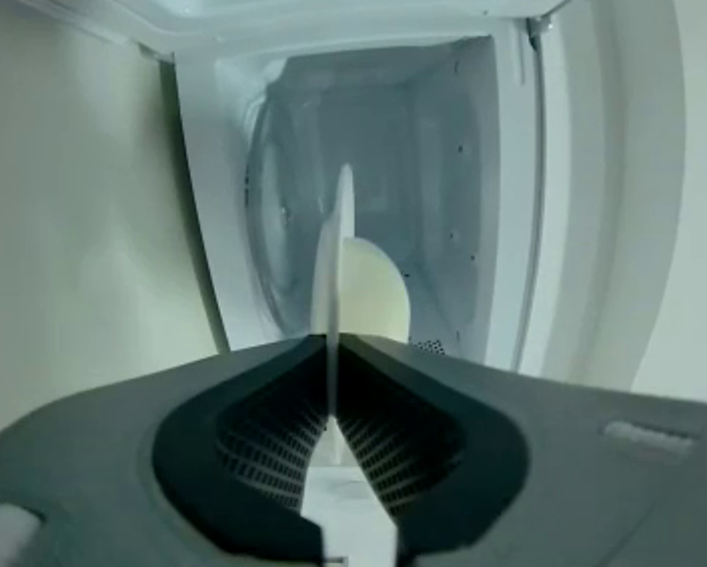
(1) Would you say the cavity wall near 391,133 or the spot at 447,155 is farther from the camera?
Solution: cavity wall near 391,133
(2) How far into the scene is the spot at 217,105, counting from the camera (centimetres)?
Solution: 15
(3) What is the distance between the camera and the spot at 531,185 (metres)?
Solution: 0.18
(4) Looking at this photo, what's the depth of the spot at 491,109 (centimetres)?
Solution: 17
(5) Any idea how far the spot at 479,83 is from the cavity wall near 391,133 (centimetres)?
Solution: 24
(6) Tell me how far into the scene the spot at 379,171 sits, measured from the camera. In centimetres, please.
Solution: 43
